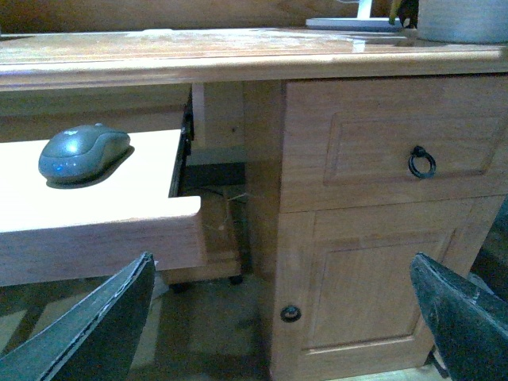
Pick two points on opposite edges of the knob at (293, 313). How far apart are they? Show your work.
Actual size ≈ 4.4 cm
Edges: (280, 313), (301, 313)
Size in the image = 301 − 280 = 21 px
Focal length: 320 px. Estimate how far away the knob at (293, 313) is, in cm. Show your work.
Distance = focal length × actual size / size in the image = 320 × 4.4 / 21 = 67.0 cm
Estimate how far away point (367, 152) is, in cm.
45.4
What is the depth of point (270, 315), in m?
0.69
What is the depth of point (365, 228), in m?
0.54
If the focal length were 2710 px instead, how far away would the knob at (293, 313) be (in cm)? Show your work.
Distance = focal length × actual size / size in the image = 2710 × 4.4 / 21 = 567.8 cm
